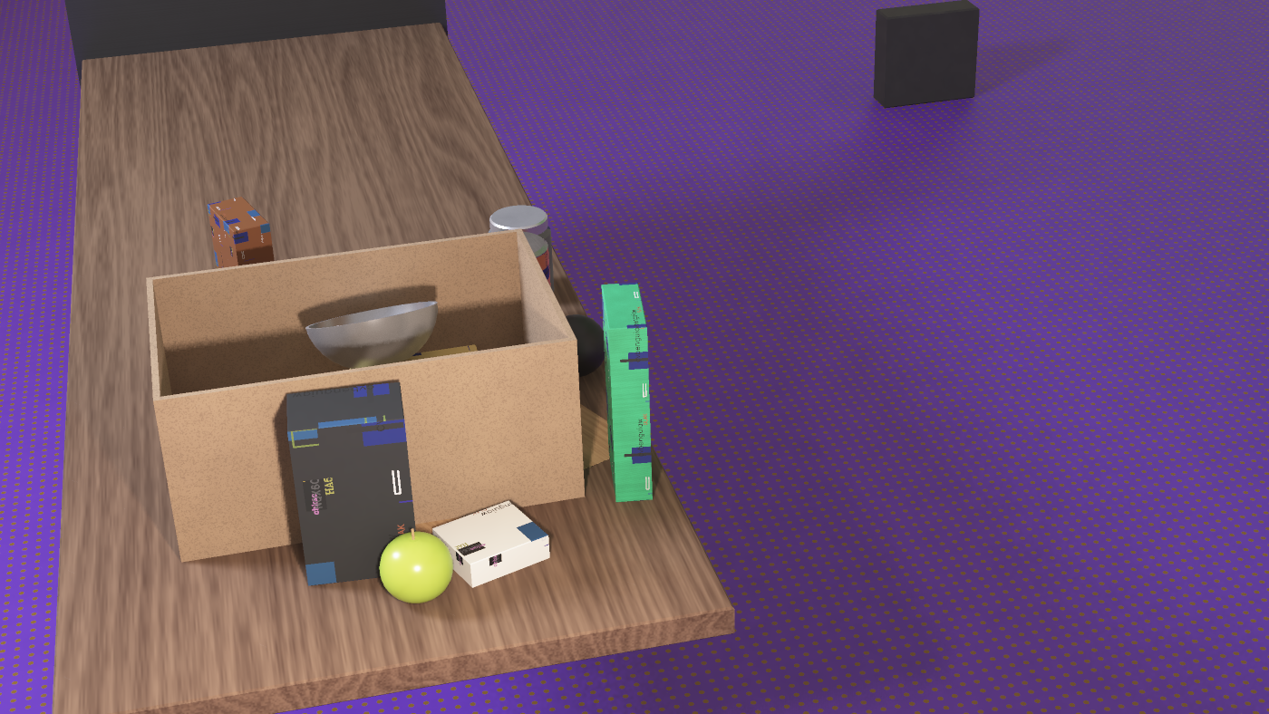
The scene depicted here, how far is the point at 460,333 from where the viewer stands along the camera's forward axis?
1971mm

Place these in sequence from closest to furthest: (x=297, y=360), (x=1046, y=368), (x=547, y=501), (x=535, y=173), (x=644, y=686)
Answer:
(x=547, y=501), (x=297, y=360), (x=644, y=686), (x=1046, y=368), (x=535, y=173)

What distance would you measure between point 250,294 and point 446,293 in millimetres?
199

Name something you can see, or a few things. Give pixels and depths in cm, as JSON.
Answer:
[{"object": "box", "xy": [493, 543], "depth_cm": 168.6}]

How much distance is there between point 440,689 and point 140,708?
1.183 meters

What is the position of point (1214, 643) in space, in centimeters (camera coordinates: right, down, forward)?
(84.5, 41.8, 273.6)

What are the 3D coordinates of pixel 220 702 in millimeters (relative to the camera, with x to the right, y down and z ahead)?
(-342, 286, 1549)

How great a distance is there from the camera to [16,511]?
3.155m

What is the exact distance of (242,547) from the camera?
5.673 feet

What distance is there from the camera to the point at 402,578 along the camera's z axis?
1620 mm

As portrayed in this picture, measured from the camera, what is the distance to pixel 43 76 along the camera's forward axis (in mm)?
5106

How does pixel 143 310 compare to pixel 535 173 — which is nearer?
pixel 143 310

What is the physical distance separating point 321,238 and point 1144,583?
1378 millimetres

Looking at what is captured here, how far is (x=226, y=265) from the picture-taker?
200.1 cm

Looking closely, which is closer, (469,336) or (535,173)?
(469,336)

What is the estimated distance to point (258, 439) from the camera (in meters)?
1.682

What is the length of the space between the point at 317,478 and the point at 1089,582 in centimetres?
160.3

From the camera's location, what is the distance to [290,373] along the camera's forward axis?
1.943 m
